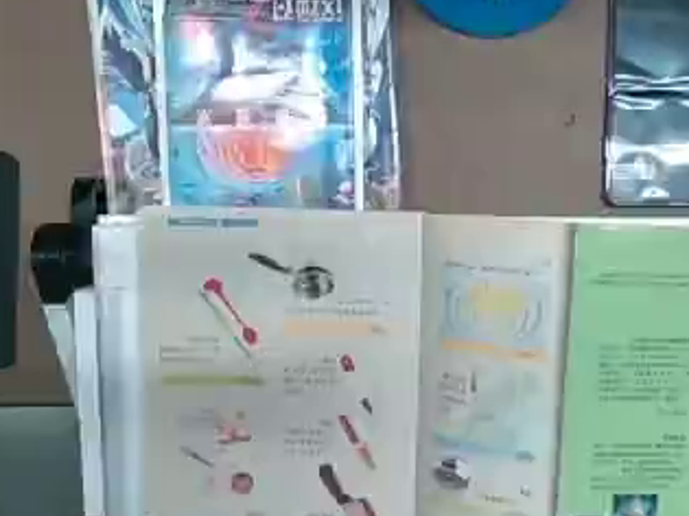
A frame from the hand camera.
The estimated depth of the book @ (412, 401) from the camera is 503 mm.
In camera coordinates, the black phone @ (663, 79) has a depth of 591 mm.
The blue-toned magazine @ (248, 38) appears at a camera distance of 587 mm.
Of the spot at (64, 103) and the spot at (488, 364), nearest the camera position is the spot at (488, 364).
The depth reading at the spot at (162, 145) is 582 mm.
